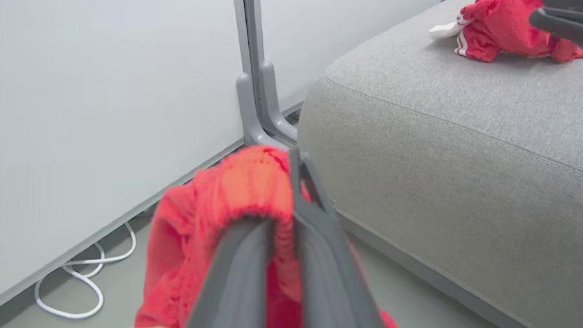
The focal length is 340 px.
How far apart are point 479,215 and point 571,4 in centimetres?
25.8

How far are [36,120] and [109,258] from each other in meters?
0.32

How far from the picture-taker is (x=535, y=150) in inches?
14.06

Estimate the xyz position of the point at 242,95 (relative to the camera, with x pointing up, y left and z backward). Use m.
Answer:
(0.160, 0.113, -0.785)

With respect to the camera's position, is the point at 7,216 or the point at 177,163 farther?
the point at 177,163

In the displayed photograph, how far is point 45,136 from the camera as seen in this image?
511mm

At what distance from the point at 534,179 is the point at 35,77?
2.107ft

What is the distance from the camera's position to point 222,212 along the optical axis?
2.97 inches

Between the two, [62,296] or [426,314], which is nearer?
[426,314]

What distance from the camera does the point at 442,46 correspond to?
0.51m

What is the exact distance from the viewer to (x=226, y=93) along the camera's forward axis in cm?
75.2

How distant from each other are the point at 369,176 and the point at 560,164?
0.23m

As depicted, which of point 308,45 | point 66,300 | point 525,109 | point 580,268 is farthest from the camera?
point 308,45

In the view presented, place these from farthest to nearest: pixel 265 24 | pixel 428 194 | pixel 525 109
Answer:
pixel 265 24, pixel 428 194, pixel 525 109

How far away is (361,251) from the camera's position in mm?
679

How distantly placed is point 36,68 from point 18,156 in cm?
13.5

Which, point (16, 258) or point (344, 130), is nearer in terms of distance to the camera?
point (344, 130)

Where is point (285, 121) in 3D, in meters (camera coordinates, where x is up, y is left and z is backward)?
(0.115, 0.015, -0.906)

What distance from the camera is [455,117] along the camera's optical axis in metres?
0.41

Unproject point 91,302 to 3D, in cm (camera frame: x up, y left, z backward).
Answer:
(-25.0, 36.1, -62.9)

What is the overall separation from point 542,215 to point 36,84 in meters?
0.66

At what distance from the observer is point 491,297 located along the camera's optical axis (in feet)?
1.49

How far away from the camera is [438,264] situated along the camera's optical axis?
0.49 m
